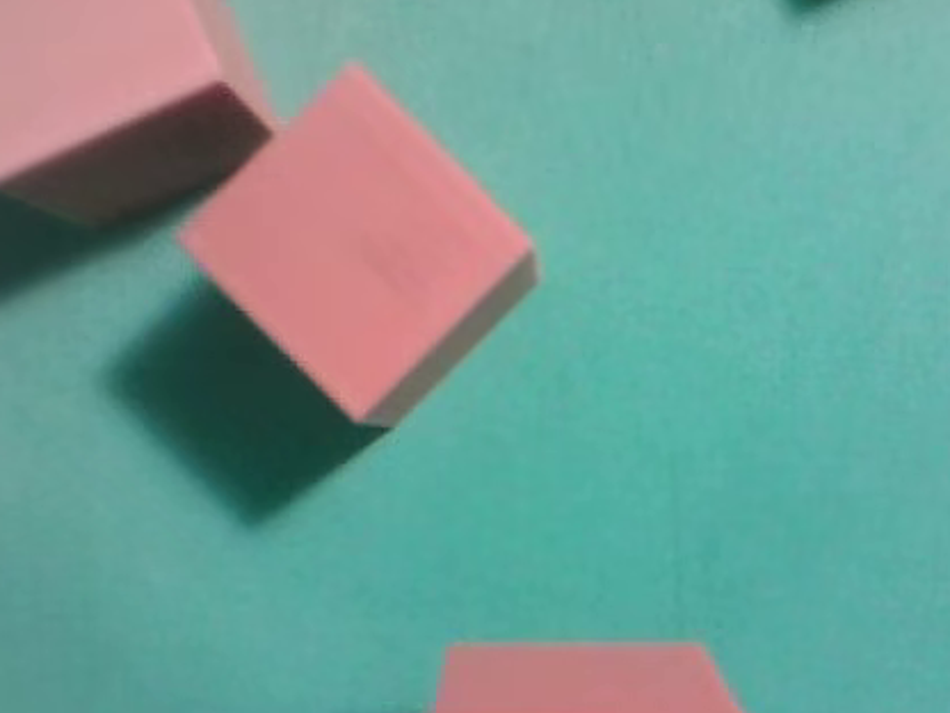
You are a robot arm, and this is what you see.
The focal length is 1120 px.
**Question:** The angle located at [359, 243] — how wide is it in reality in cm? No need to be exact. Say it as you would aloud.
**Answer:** four centimetres

